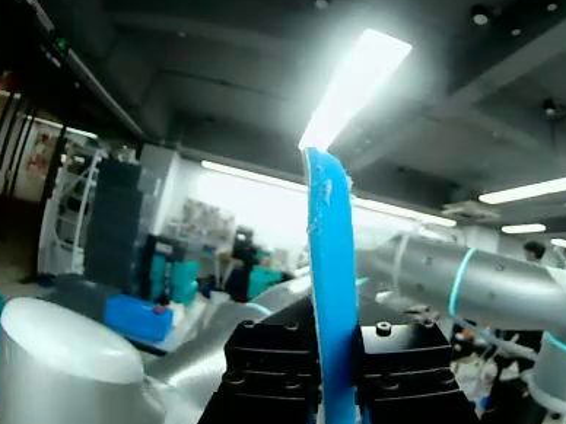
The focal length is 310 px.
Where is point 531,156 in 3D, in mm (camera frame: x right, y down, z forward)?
(2998, -633, 2820)

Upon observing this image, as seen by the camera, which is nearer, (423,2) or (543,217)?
(423,2)

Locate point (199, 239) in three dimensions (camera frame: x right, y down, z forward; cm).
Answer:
(-138.0, 46.2, 492.5)

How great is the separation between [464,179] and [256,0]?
3.908 metres

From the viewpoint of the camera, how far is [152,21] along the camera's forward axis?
2.588m

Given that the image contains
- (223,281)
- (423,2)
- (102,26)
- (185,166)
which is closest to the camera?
(423,2)

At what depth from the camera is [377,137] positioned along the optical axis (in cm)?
351.9

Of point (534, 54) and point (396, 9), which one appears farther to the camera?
point (396, 9)

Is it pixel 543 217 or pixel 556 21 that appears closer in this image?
pixel 556 21

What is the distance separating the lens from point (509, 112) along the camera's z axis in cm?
233.1

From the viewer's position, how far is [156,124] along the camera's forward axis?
464.9cm

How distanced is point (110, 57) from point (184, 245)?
111.14 inches

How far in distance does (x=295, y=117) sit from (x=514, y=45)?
10.016 feet

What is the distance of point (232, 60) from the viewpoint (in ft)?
10.272

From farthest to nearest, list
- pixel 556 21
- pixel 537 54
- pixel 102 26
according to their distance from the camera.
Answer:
pixel 102 26 > pixel 537 54 > pixel 556 21

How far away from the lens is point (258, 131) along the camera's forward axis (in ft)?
16.094

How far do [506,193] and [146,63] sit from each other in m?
5.212

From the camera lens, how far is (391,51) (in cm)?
144.6

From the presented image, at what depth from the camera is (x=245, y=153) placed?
507.6 cm

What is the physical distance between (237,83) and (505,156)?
3534 mm

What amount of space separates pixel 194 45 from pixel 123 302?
2.856 m

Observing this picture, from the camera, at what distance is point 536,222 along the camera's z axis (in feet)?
14.882

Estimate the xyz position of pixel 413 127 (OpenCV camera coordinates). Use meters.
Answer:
(1.322, -0.863, 2.871)
